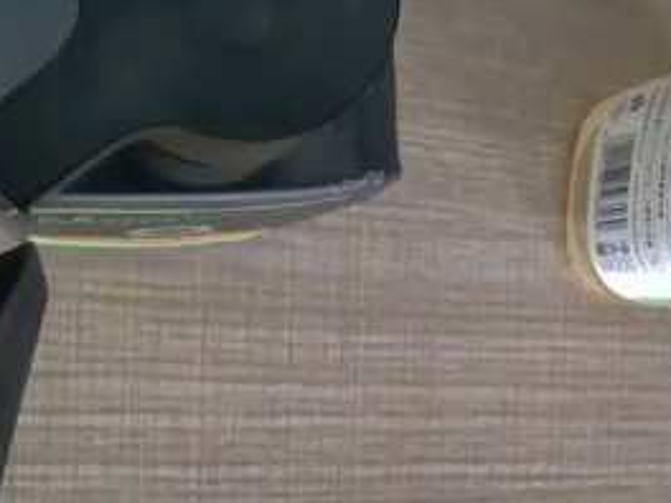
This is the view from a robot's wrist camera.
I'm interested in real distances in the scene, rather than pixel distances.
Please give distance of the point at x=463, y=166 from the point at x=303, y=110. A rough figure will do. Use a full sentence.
The distance of the point at x=463, y=166 from the point at x=303, y=110 is about 162 millimetres.
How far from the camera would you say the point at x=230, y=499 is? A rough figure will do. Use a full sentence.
The point at x=230, y=499 has a depth from the camera of 210 millimetres.
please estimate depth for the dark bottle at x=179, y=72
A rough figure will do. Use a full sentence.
Along the camera's viewing axis, the dark bottle at x=179, y=72 is 75 millimetres out.
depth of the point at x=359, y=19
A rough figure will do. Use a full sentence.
The distance from the camera to the point at x=359, y=19 is 79 millimetres.
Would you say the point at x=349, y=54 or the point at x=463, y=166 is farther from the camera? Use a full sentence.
In this photo, of the point at x=349, y=54 and the point at x=463, y=166, the more distant one is the point at x=463, y=166.
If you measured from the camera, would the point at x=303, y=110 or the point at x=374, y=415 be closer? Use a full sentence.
Comparing the point at x=303, y=110 with the point at x=374, y=415, the nearer to the camera is the point at x=303, y=110.
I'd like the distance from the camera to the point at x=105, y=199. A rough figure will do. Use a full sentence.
The point at x=105, y=199 has a depth from the camera of 104 millimetres.
